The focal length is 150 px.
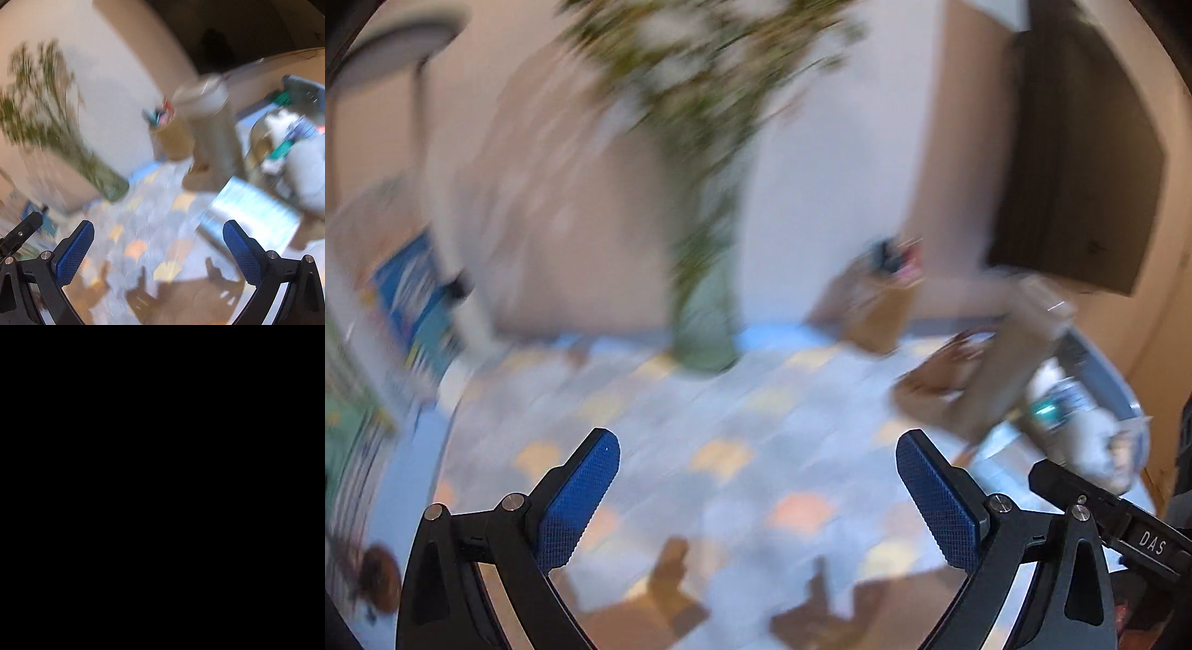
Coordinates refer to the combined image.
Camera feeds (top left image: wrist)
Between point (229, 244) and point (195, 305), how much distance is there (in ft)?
0.574

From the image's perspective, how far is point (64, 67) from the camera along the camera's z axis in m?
0.302

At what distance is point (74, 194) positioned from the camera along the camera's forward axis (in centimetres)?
54.3

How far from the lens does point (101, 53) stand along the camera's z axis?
0.310 meters

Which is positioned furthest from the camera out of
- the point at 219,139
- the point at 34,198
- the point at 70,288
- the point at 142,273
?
the point at 34,198

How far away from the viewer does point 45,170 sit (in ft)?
1.507

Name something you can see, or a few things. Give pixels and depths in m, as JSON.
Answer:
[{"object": "tan pen holder", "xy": [173, 140], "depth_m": 0.389}]

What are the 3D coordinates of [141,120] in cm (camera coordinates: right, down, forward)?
(-6.2, -12.4, 44.1)

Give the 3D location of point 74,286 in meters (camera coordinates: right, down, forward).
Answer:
(-0.253, 0.348, 0.274)

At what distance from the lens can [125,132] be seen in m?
0.453

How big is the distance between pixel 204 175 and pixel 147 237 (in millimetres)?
190

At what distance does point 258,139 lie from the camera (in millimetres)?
271

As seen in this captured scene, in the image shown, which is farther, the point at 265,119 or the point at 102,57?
the point at 102,57

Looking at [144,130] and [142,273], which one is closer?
[142,273]

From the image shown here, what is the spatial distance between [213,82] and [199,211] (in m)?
0.232

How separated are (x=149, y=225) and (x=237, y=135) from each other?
0.855ft

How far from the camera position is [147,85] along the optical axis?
0.389 meters

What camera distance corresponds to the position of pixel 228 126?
7.58 inches
